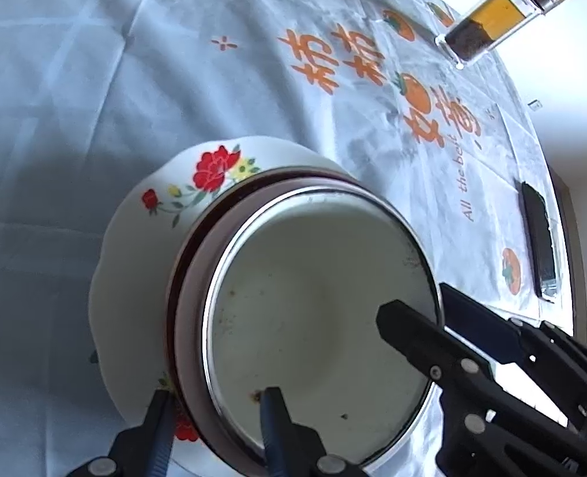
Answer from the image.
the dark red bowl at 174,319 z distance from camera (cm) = 10.0
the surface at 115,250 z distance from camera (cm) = 13.9
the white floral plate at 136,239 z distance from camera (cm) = 14.7
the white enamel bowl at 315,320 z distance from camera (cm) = 16.8
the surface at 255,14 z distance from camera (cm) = 29.3
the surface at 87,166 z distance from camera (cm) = 18.6
